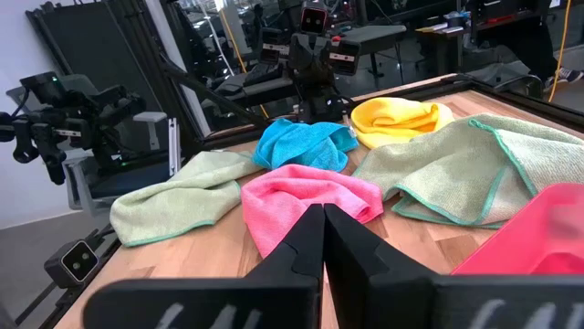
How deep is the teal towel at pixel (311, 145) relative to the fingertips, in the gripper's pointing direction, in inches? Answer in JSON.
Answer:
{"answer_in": 16.3}
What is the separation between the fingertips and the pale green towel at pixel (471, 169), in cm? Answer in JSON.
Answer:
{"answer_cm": 34.0}
